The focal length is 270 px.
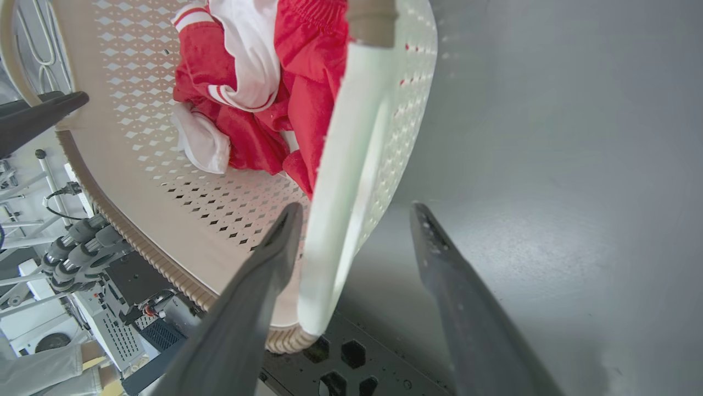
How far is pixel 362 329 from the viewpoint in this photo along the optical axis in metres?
0.299

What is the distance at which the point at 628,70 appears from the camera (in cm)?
15.7

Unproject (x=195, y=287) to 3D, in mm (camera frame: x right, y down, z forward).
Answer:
(-108, 65, 187)

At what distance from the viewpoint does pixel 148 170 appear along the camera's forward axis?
0.920ft

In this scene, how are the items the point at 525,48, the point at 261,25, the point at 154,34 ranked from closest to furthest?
the point at 525,48 < the point at 261,25 < the point at 154,34

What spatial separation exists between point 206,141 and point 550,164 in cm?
31.4

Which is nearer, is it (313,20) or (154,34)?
(313,20)

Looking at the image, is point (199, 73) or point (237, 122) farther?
point (237, 122)

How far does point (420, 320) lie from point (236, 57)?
1.029ft

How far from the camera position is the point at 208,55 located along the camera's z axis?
23.3cm

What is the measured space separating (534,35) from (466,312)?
0.197 m

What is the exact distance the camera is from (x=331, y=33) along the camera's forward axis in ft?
0.615

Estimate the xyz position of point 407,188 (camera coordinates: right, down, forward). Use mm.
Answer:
(54, -6, 254)

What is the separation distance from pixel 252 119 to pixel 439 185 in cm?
19.9

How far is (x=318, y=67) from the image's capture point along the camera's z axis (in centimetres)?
18.6

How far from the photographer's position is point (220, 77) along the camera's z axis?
0.776 feet

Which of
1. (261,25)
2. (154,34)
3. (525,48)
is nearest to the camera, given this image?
(525,48)

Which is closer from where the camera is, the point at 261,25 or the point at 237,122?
the point at 261,25

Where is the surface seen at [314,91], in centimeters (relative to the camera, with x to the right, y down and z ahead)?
(-2.6, -7.5, 19.6)

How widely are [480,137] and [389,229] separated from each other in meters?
0.122

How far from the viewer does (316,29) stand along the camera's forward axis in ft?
0.622

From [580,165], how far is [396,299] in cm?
20.9

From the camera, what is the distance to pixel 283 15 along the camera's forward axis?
196 millimetres
